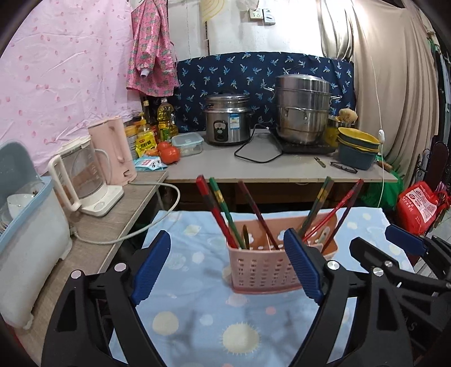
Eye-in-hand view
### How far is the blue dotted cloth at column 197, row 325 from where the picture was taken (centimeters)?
23.3cm.

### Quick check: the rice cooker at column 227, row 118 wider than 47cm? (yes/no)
No.

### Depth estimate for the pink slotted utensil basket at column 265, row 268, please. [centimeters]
23.7cm.

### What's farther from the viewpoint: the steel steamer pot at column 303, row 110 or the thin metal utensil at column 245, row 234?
The steel steamer pot.

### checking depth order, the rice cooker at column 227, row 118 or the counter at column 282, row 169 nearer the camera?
The counter.

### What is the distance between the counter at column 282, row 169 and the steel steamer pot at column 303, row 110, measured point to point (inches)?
11.2in.

